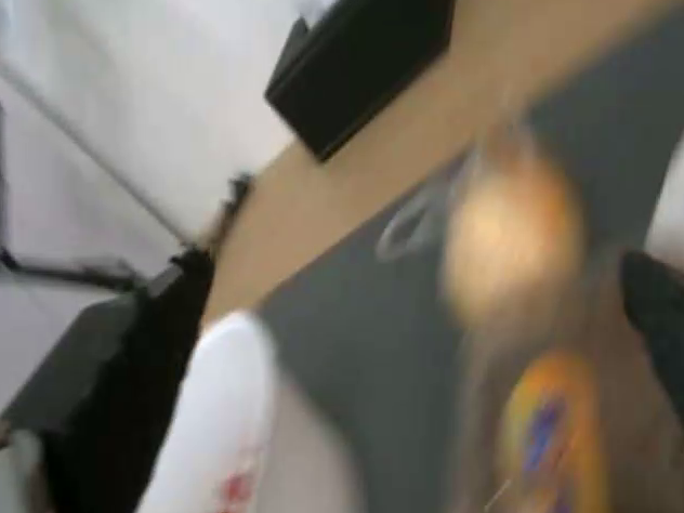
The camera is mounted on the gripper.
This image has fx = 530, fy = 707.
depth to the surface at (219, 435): 36 cm
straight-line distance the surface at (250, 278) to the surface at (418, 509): 39 cm
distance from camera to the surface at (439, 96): 53 cm
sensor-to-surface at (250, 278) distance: 62 cm
